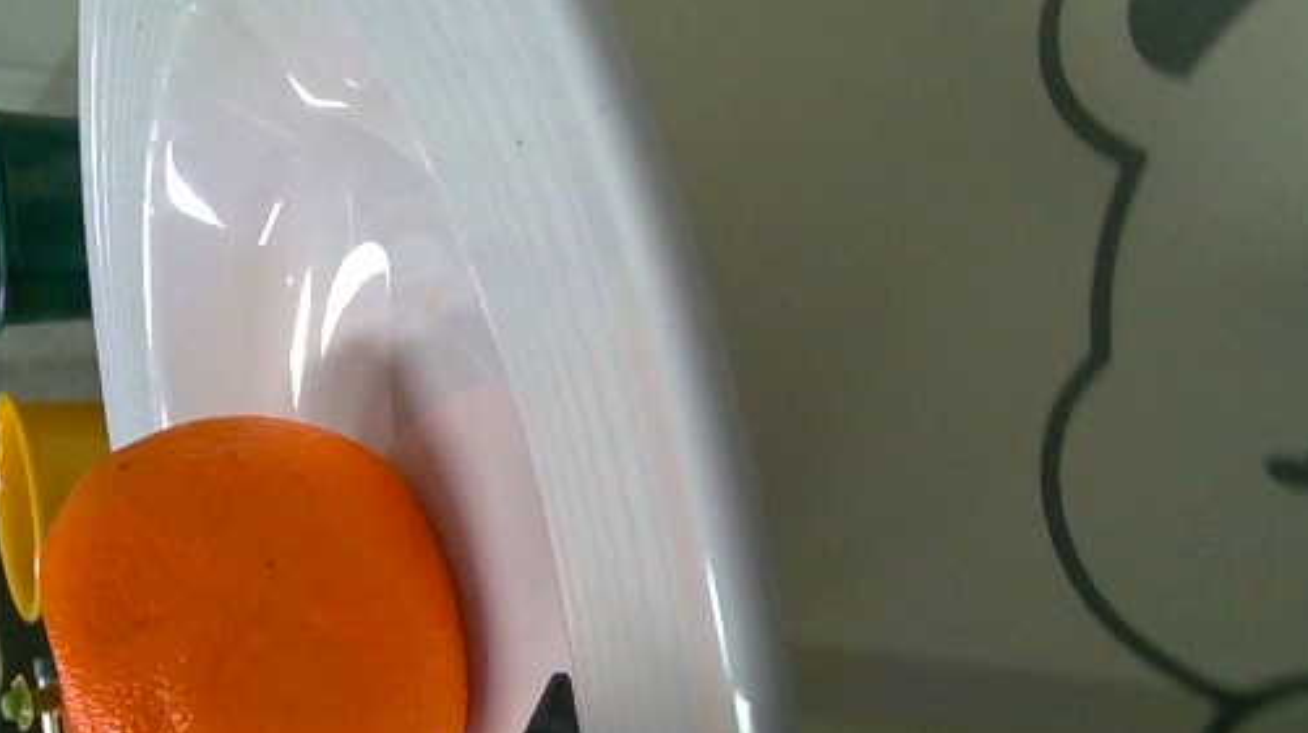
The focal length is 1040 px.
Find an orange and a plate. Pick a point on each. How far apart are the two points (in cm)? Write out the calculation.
Orange: at (251, 658), depth ≈ 13.3 cm
Plate: at (565, 400), depth ≈ 6.9 cm
Gap across the image ≈ 4.7 cm
Depth gap = 13.3 - 6.9 = 6.4 cm
Distance = √(gap across the image² + depth gap²) = √(4.7² + 6.4²) = 7.9 cm
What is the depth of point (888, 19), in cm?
12.9
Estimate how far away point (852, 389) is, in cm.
14.0
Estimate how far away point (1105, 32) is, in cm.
10.8
